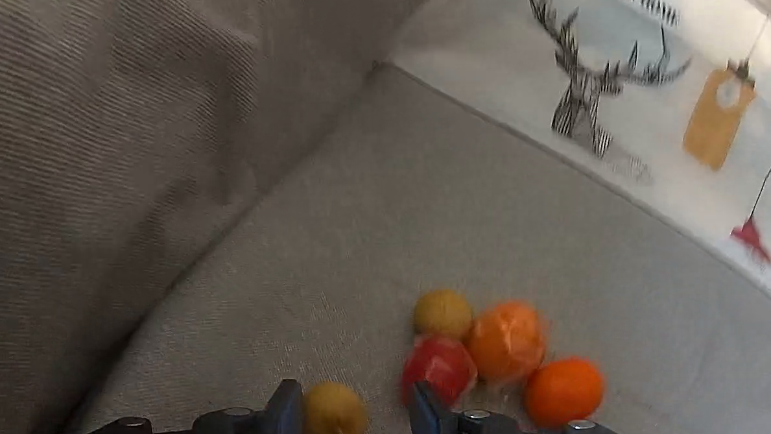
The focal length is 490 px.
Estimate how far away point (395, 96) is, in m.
0.34
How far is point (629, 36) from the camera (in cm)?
38.8
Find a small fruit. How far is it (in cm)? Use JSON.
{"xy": [334, 411], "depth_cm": 17.2}
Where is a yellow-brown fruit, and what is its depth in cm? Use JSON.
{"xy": [442, 312], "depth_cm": 21.2}
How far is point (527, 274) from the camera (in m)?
0.28
